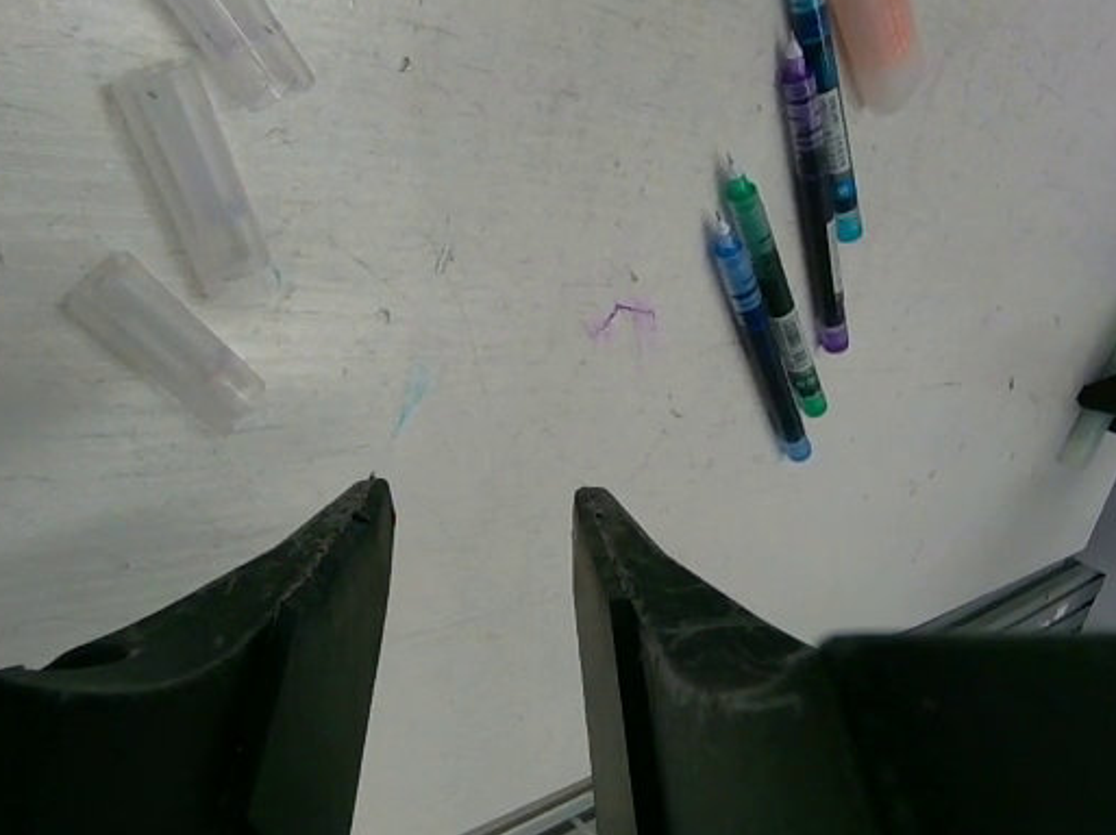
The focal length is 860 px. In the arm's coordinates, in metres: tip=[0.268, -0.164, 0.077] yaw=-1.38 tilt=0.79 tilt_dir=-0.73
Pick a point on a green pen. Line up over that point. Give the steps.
Green pen: pixel (740, 194)
Going straight down, the gripper lands at: (311, 387)
Offset right in the image: about 0.137 m
Offset up in the image: about 0.029 m
Image right, in the arm's axes = (cos(yaw), sin(yaw)) = (cos(-1.38), sin(-1.38)) = (0.190, -0.982)
Image up, in the arm's axes = (-sin(yaw), cos(yaw)) = (0.982, 0.190)
Move = offset right * image right + offset up * image up = 0.137 * (0.190, -0.982) + 0.029 * (0.982, 0.190) = (0.055, -0.129) m
New position = tip + move = (0.268, -0.164) + (0.055, -0.129) = (0.323, -0.293) m
Distance to move = sqrt(0.055^2 + (-0.129)^2) = 0.140 m
Lined up before moving (within 0.02 m)? 0.140 >= 0.02, so no
